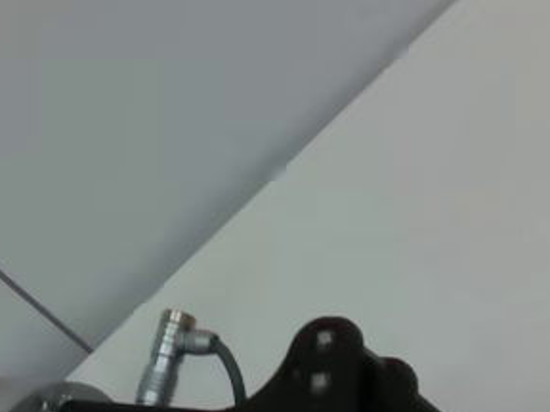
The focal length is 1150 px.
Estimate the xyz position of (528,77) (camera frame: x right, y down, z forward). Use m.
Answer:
(0.137, -0.069, 0.651)

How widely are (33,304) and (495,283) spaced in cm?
31.2

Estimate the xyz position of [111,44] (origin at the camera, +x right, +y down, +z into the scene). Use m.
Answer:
(-0.097, -0.096, 0.686)

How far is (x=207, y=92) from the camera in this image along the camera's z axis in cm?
72.4

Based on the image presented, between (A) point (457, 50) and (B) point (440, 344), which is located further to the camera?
(A) point (457, 50)

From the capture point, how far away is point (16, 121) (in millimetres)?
678

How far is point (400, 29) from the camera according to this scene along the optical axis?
768 millimetres

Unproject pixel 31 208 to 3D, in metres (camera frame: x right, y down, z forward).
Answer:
(-0.150, 0.001, 0.702)

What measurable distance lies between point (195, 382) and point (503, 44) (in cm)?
26.2

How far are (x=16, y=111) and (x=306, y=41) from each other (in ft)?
0.623

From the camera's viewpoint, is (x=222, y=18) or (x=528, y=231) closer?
(x=528, y=231)

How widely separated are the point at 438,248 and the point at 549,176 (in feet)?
0.209

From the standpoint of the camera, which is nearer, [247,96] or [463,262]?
[463,262]

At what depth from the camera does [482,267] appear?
0.569m

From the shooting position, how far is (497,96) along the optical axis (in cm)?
65.7

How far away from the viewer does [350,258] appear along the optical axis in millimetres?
633

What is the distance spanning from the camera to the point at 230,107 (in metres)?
0.735

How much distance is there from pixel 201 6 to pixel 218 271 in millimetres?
160

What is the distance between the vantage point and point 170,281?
72.1 cm

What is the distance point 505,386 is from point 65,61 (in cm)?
32.2

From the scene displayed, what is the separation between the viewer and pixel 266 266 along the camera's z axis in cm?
67.3
